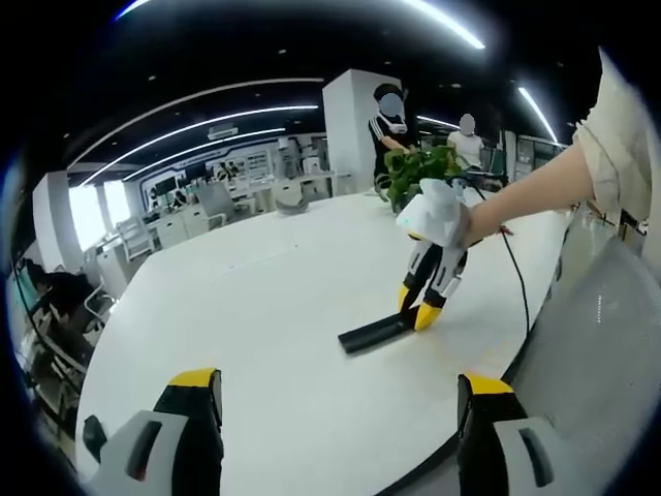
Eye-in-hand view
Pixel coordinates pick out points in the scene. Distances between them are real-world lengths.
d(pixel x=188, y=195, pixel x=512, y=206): 130.6 in
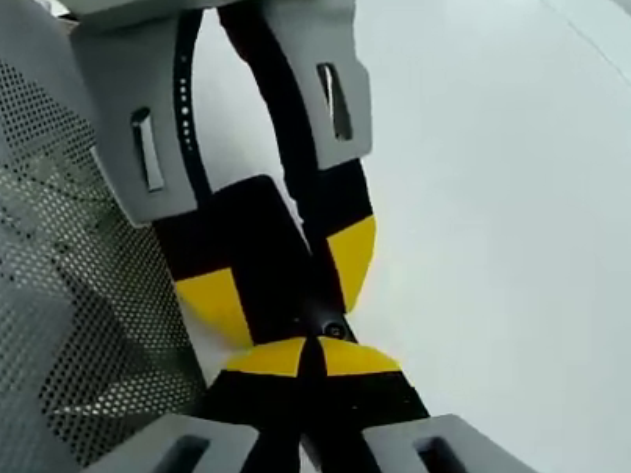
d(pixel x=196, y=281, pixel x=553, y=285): 7.6 in
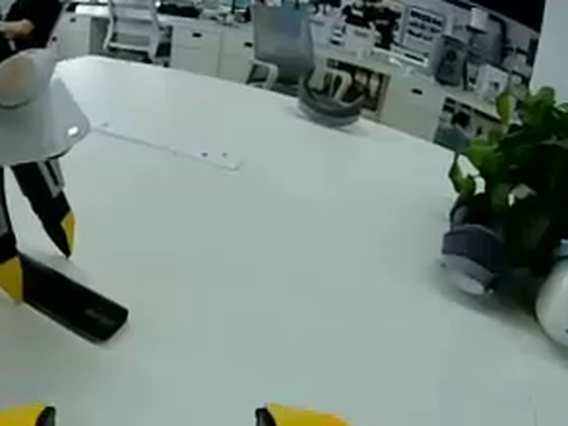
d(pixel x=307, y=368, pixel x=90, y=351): 7.0 in
